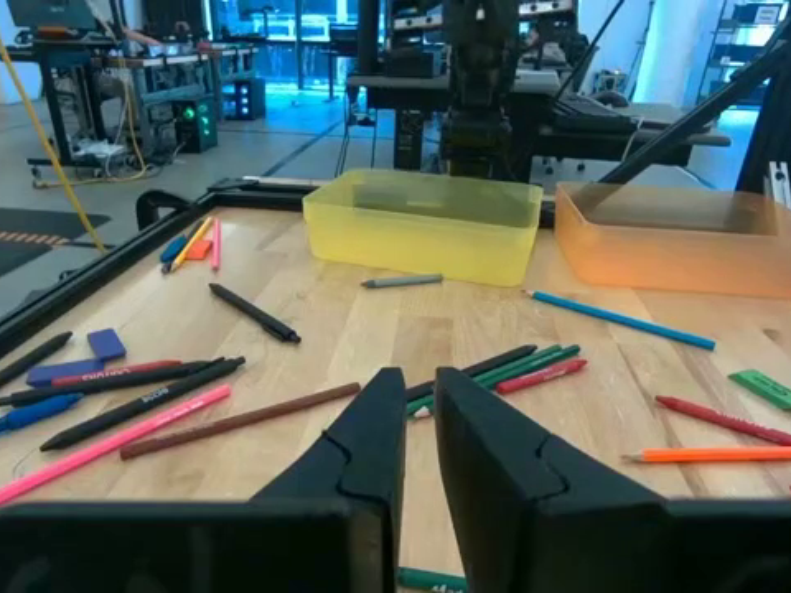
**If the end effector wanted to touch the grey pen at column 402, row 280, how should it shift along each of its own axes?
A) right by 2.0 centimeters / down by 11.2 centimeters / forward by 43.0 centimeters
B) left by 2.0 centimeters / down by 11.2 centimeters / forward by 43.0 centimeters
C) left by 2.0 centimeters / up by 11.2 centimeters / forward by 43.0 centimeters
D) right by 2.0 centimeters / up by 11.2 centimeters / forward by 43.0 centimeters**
A

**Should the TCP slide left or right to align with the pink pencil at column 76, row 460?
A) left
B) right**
A

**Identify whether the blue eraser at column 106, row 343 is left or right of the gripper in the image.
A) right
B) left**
B

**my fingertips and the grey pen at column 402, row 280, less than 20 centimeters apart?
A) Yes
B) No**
B

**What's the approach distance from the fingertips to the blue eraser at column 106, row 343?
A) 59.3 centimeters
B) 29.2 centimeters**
B

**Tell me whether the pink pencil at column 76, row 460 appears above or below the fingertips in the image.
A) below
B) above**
A

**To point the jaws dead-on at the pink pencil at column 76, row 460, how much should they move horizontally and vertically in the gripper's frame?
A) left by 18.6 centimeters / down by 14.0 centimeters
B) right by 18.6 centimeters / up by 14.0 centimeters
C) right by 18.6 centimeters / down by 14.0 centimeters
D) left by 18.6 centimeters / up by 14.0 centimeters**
A

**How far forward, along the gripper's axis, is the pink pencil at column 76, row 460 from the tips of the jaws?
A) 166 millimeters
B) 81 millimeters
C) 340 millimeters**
A

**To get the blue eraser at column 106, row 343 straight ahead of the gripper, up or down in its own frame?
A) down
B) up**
A

